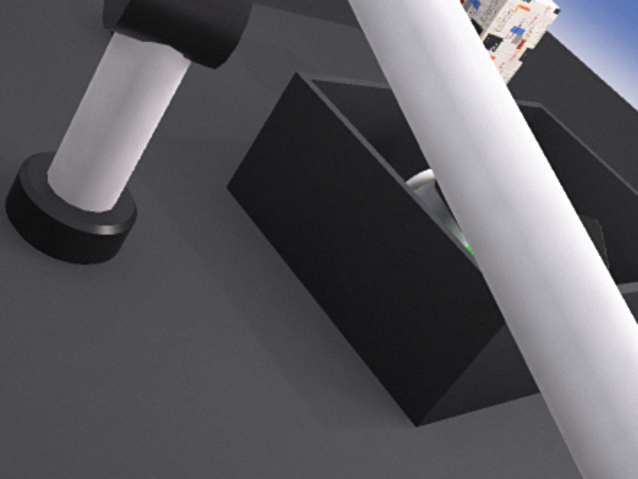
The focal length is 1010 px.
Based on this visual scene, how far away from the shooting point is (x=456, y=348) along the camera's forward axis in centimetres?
69.7

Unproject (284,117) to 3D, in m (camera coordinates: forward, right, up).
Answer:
(0.796, -0.027, 0.096)

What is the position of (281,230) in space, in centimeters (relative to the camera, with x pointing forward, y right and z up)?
(80.2, -3.0, 0.7)

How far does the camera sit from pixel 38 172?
65.4 cm

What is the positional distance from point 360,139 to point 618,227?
14.84 inches

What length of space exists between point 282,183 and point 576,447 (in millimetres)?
423

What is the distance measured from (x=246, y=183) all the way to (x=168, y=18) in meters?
0.270

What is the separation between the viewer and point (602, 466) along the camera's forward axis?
408mm

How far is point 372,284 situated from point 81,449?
0.903 ft

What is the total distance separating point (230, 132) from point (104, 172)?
30.1 cm

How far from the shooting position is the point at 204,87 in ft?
3.179

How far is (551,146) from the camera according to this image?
3.463 feet

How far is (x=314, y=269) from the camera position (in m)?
0.780

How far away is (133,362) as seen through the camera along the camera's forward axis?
0.617 metres

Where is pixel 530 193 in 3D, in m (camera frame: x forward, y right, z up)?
(0.446, 0.092, 0.020)

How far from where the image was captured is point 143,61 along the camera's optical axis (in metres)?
0.593

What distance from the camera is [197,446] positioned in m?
0.590
